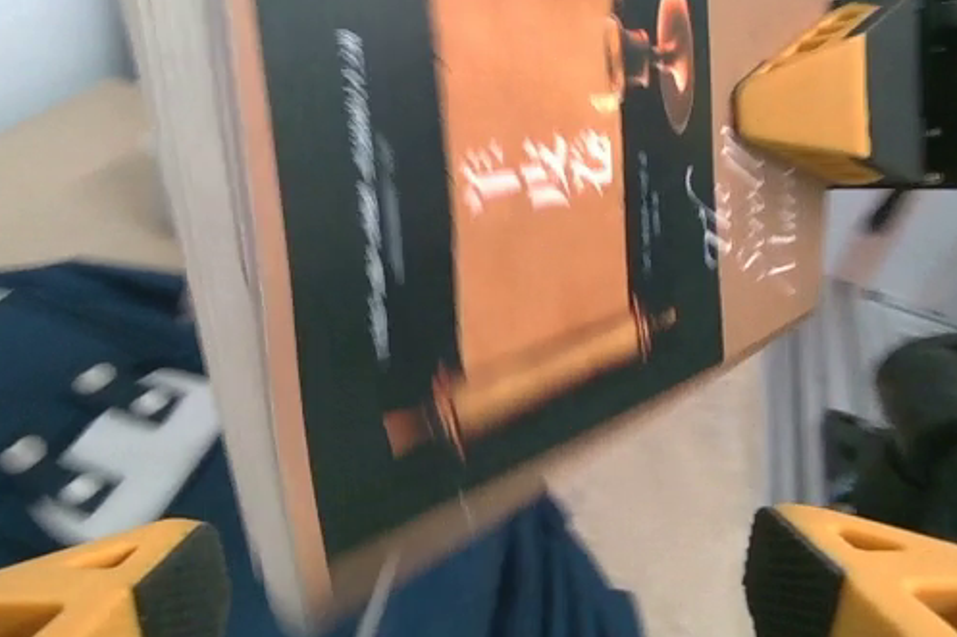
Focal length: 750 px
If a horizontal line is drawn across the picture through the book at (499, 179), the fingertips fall below it.
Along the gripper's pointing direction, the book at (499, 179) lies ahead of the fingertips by 8 cm.
